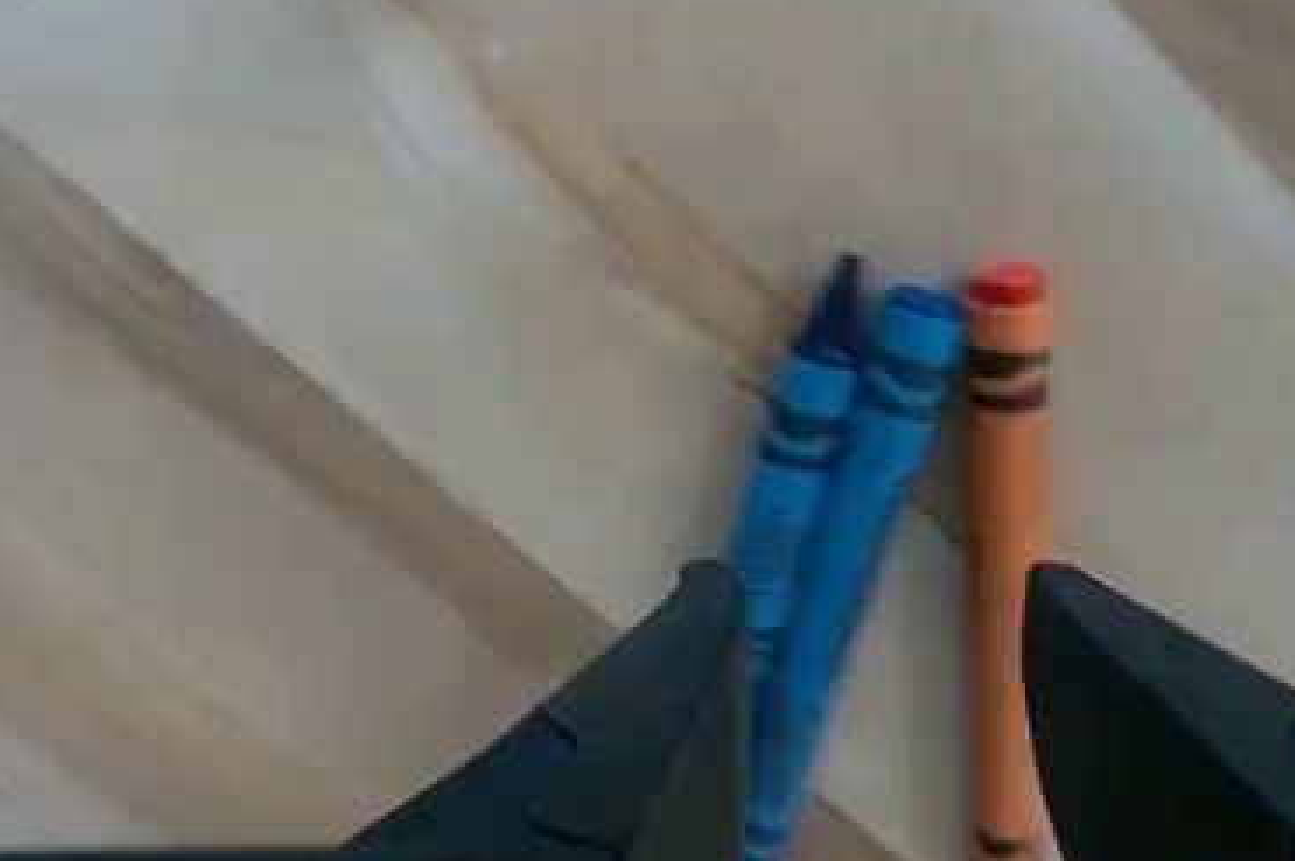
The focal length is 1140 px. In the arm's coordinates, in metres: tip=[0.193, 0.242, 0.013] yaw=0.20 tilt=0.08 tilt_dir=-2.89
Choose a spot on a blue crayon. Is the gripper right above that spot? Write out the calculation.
Blue crayon: at (925, 316)
Spot straight below the gripper: (905, 536)
Gap right in the image ≈ 0.001 m
Gap up in the image ≈ 0.024 m
Image right, in the arm's axes = (cos(yaw), sin(yaw)) = (cos(0.20), sin(0.20)) = (0.980, 0.199)
Image up, in the arm's axes = (-sin(yaw), cos(yaw)) = (-0.199, 0.980)
Move = gap right × image right + gap up × image up = 0.001 × (0.980, 0.199) + 0.024 × (-0.199, 0.980) = (-0.004, 0.024) m
Target = tip + move = (0.193, 0.242) + (-0.004, 0.024) = (0.189, 0.266) m
Length of the move = √((-0.004)² + 0.024²) = 0.024 m
Lined up (within 0.02 m)? 0.024 ≥ 0.02, so no
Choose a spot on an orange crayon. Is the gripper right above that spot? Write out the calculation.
Orange crayon: at (1009, 316)
Spot straight below the gripper: (905, 536)
Gap right in the image ≈ 0.009 m
Gap up in the image ≈ 0.025 m
Image right, in the arm's axes = (cos(yaw), sin(yaw)) = (cos(0.20), sin(0.20)) = (0.980, 0.199)
Image up, in the arm's axes = (-sin(yaw), cos(yaw)) = (-0.199, 0.980)
Move = gap right × image right + gap up × image up = 0.009 × (0.980, 0.199) + 0.025 × (-0.199, 0.980) = (0.004, 0.026) m
Target = tip + move = (0.193, 0.242) + (0.004, 0.026) = (0.197, 0.268) m
Length of the move = √(0.004² + 0.026²) = 0.026 m
Lined up (within 0.02 m)? 0.026 ≥ 0.02, so no
